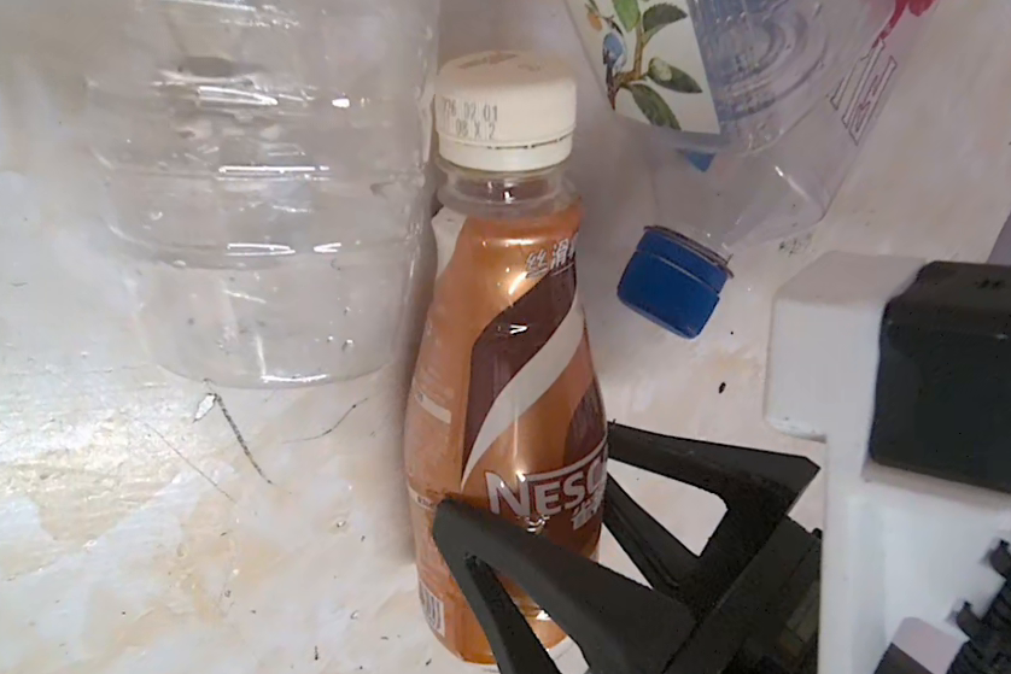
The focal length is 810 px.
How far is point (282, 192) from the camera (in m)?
0.192
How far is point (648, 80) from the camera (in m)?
0.193
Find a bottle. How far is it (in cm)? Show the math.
Position in the image: (504, 406)
Opposite edges: (418, 357), (591, 357)
Span in pixels = 591 - 418 = 173 px
Physical span ≈ 4.6 cm
Distance = focal length × physical span / span in pixels = 810 × 4.6 / 173 = 21.5 cm
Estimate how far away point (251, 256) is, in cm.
19.5
